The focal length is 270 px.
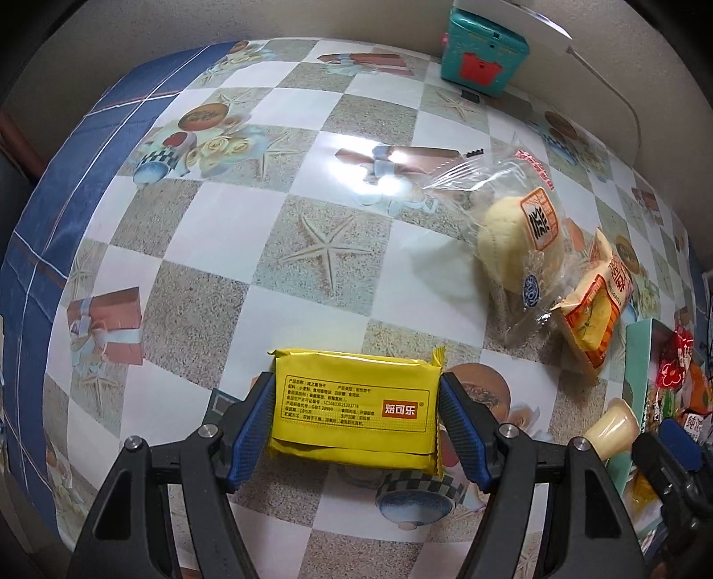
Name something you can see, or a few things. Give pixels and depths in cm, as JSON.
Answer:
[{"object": "checkered starfish-print counter", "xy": [214, 223], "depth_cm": 15.0}, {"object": "flat yellow foil snack packet", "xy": [354, 412], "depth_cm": 11.0}]

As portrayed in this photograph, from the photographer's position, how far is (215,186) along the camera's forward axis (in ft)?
0.512

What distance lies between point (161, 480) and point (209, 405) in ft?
0.226

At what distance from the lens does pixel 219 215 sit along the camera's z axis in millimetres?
151

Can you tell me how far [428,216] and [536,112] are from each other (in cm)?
25.0

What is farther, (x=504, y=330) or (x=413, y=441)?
(x=504, y=330)

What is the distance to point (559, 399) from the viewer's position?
13.8 cm

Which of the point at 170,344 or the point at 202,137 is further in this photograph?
the point at 202,137

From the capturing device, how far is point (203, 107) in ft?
0.580

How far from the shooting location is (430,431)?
0.107 metres

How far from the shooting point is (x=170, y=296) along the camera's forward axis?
0.137 meters

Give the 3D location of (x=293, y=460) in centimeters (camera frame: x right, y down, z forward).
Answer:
(-3.2, 7.9, 12.3)

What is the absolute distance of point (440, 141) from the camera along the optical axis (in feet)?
0.584

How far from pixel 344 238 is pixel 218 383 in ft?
0.349

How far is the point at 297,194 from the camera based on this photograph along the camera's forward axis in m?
0.157

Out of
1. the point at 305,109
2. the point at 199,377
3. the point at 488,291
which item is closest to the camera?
the point at 199,377

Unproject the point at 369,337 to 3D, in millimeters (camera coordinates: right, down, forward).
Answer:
(7, 16, 141)

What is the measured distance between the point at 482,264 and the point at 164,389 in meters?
0.203
